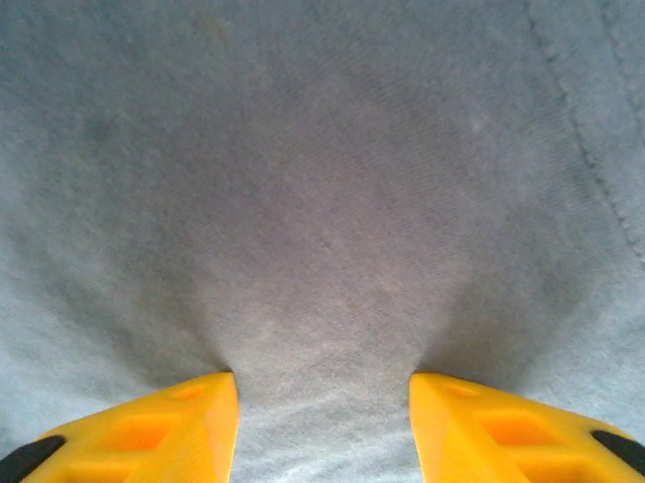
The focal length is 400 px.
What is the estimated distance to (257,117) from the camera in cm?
5.6

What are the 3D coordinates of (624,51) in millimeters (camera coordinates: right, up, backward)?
(38, 24, -49)

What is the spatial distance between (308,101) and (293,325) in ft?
0.152

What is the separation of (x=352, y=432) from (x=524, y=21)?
3.76 inches

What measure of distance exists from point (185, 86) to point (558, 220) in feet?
0.199

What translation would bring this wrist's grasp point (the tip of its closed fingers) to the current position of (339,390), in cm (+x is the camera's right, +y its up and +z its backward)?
(0.4, 0.0, -0.1)

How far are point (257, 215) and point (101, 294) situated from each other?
41 millimetres

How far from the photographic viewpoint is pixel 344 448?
10.7 centimetres

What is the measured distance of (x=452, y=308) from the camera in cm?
7.6

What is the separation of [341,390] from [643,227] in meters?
0.068

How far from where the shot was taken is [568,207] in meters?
0.062

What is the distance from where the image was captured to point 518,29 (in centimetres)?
4.8

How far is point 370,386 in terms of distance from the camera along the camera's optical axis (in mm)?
92

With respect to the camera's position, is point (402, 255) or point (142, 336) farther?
point (142, 336)

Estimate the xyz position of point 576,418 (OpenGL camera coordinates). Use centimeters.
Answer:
(4.4, -3.0, -6.7)

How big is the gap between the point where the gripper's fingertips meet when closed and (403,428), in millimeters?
25

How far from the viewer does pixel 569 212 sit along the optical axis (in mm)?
62

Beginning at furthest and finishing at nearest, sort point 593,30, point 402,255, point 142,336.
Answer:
point 142,336
point 402,255
point 593,30

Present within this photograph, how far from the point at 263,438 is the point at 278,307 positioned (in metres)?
0.049

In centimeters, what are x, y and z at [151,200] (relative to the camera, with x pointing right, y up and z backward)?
(-2.8, 0.7, -6.7)

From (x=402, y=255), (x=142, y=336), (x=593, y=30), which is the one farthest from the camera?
(x=142, y=336)

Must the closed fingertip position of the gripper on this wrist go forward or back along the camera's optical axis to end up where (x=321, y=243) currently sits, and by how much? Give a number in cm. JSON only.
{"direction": "back", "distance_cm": 2.4}

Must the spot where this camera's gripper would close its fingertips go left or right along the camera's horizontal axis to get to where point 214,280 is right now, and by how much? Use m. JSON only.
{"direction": "left", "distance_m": 0.022}

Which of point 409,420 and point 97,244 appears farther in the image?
point 409,420

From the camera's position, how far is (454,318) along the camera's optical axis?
7.8cm

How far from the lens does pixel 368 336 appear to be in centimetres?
8.2

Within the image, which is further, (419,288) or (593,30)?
(419,288)
